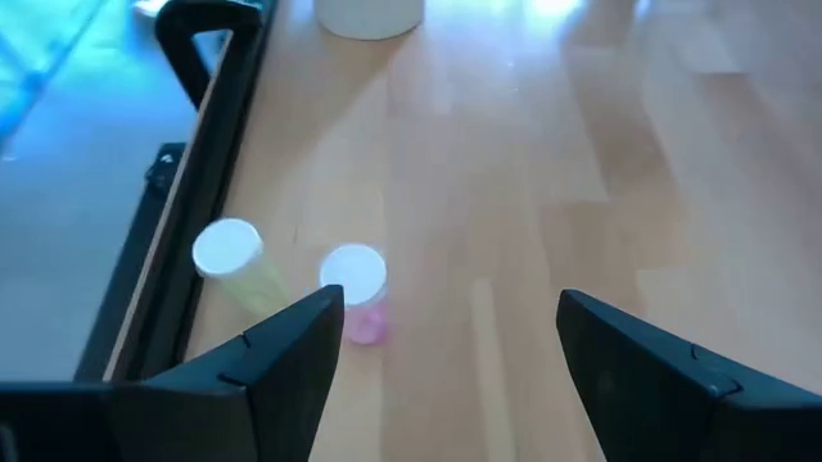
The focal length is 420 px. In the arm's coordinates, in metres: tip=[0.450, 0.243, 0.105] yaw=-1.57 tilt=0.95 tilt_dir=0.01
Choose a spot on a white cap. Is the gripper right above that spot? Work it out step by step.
White cap: at (226, 248)
Spot straight below the gripper: (440, 401)
Offset right in the picture ≈ -0.089 m
Offset up in the picture ≈ 0.046 m
Picture right, in the arm's axes = (cos(yaw), sin(yaw)) = (cos(-1.57), sin(-1.57)) = (0.001, -1.000)
Picture up, in the arm's axes = (-sin(yaw), cos(yaw)) = (1.000, 0.001)
Move = offset right × picture right + offset up × picture up = -0.089 × (0.001, -1.000) + 0.046 × (1.000, 0.001) = (0.046, 0.089) m
Target = tip + move = (0.450, 0.243) + (0.046, 0.089) = (0.496, 0.332) m
Length of the move = √(0.046² + 0.089²) = 0.100 m
Lined up (within 0.02 m)? 0.100 ≥ 0.02, so no
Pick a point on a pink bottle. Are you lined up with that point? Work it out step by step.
Pink bottle: at (352, 268)
Spot straight below the gripper: (440, 401)
Offset right in the picture ≈ -0.036 m
Offset up in the picture ≈ 0.037 m
Picture right, in the arm's axes = (cos(yaw), sin(yaw)) = (cos(-1.57), sin(-1.57)) = (0.001, -1.000)
Picture up, in the arm's axes = (-sin(yaw), cos(yaw)) = (1.000, 0.001)
Move = offset right × picture right + offset up × picture up = -0.036 × (0.001, -1.000) + 0.037 × (1.000, 0.001) = (0.037, 0.036) m
Target = tip + move = (0.450, 0.243) + (0.037, 0.036) = (0.487, 0.279) m
Length of the move = √(0.037² + 0.036²) = 0.052 m
Lined up (within 0.02 m)? 0.052 ≥ 0.02, so no
